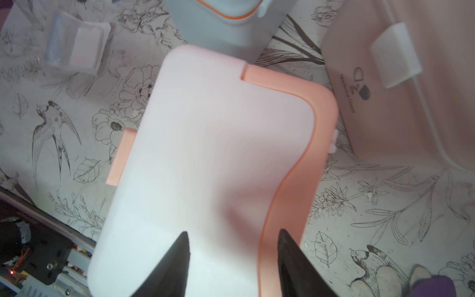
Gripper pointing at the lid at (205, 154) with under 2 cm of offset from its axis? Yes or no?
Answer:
No.
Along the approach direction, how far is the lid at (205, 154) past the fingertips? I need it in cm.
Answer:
5.3 cm.
